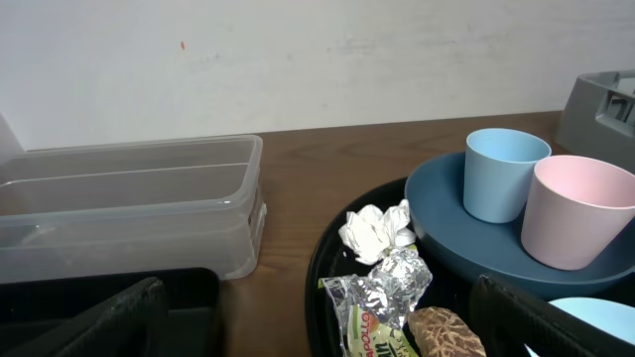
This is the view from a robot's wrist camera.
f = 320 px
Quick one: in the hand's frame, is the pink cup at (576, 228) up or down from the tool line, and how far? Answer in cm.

down 7.3

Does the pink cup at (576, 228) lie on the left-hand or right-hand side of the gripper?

right

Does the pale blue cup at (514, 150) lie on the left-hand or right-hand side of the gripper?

right

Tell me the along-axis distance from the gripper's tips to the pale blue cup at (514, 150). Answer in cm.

24.9

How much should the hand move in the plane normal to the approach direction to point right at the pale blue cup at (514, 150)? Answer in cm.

right 20.7 and down 5.0

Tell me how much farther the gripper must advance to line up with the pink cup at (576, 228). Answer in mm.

137

